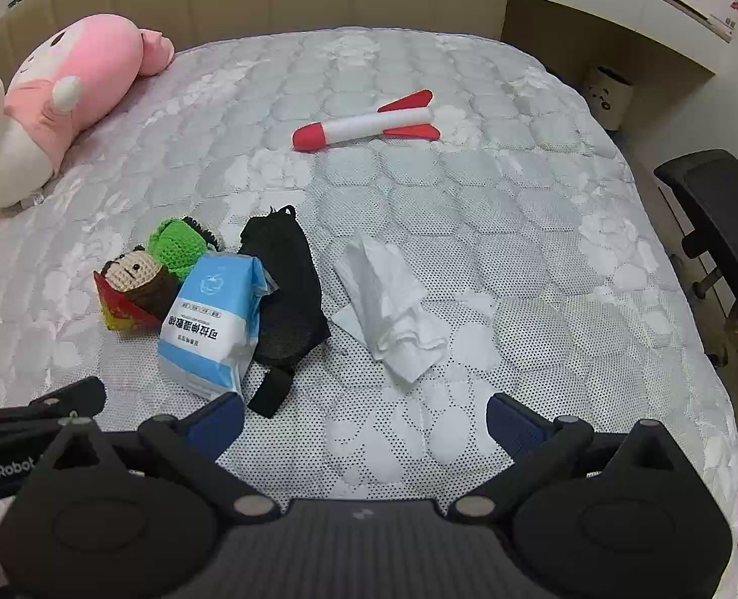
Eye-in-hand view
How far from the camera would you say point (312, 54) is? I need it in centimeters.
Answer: Approx. 57.9 centimeters
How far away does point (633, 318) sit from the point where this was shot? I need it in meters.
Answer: Approx. 0.310 meters
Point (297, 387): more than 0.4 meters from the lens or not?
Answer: Nope
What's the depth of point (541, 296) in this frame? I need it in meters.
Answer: Approx. 0.324 meters
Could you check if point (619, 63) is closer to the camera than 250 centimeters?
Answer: Yep
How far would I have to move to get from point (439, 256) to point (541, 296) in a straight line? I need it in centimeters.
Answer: Approx. 10.3 centimeters
